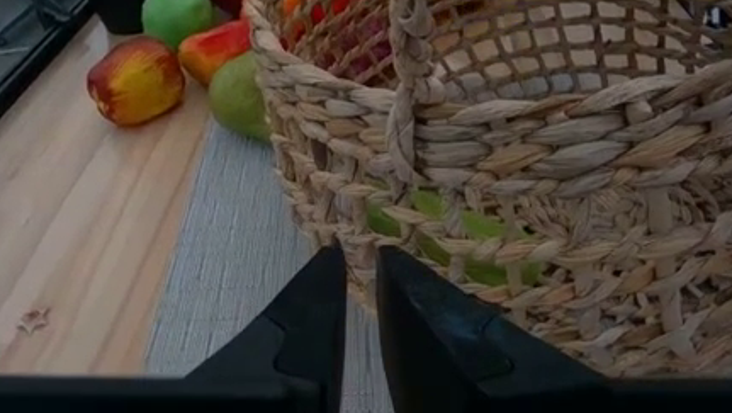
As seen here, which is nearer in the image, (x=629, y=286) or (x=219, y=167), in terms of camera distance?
(x=629, y=286)

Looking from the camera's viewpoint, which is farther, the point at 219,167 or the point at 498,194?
the point at 219,167

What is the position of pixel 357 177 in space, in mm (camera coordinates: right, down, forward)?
(-4, -11, 216)

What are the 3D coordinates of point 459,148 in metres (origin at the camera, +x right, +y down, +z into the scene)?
(0.030, -0.019, 0.180)

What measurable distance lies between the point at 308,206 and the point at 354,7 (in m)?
0.19

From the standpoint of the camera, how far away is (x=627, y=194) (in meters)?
0.18

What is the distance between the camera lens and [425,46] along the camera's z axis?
0.15 meters

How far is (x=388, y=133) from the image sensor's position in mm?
187

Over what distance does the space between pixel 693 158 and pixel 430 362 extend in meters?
0.14

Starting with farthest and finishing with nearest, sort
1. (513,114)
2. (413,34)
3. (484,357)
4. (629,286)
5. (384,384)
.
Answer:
(384,384)
(629,286)
(513,114)
(413,34)
(484,357)

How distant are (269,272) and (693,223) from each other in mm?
262

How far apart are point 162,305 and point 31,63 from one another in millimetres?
404

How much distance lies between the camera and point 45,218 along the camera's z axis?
421 mm

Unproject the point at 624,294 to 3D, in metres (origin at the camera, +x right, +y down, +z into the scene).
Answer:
(0.089, 0.031, 0.201)

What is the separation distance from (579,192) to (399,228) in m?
0.07

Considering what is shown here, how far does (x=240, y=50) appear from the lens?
20.69 inches

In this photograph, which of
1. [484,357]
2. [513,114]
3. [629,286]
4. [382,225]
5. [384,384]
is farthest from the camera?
[384,384]

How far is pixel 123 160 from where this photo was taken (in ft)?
1.55

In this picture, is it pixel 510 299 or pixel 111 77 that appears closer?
pixel 510 299

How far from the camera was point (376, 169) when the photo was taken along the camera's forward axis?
202mm

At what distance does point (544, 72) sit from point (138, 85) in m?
0.35

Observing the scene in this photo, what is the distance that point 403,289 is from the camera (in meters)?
0.09

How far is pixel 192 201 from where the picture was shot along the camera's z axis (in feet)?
1.41
